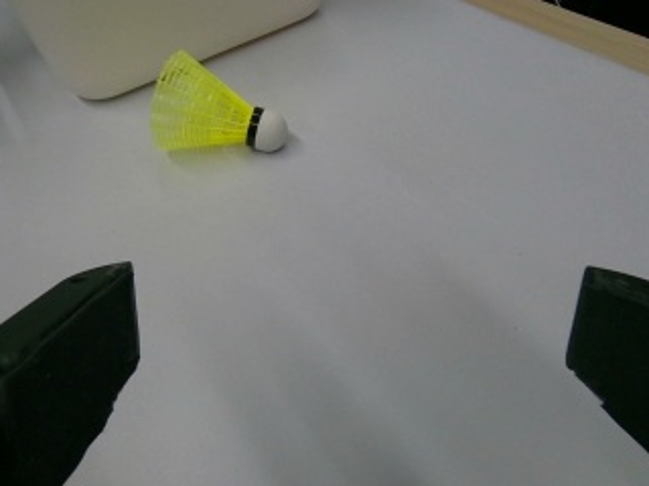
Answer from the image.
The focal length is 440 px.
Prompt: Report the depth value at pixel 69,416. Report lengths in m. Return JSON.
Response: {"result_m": 0.066}

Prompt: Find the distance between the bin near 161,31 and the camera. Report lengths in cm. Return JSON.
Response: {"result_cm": 32.4}

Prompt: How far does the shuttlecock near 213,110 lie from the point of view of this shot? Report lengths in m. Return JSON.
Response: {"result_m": 0.273}

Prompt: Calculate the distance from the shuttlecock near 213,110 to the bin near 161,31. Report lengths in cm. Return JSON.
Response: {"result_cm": 10.6}

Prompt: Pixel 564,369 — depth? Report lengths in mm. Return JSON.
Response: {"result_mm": 197}

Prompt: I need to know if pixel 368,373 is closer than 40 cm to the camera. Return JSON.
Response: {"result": true}

